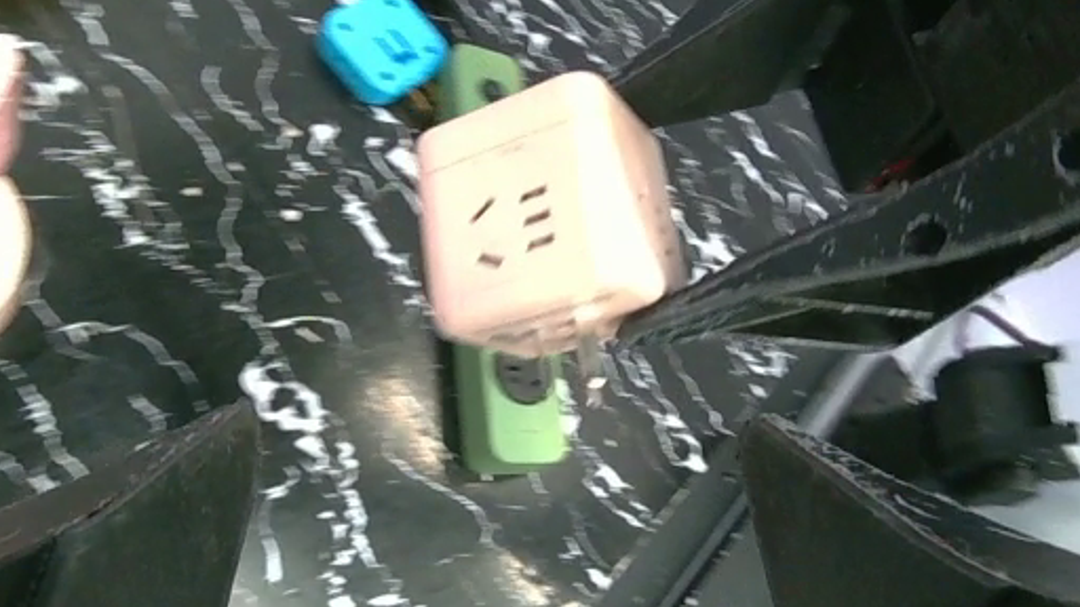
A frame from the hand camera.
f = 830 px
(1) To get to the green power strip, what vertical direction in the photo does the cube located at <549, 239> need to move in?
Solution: down
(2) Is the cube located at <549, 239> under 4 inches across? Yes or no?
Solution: Yes.
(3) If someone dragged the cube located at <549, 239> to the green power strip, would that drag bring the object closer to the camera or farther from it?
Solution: farther
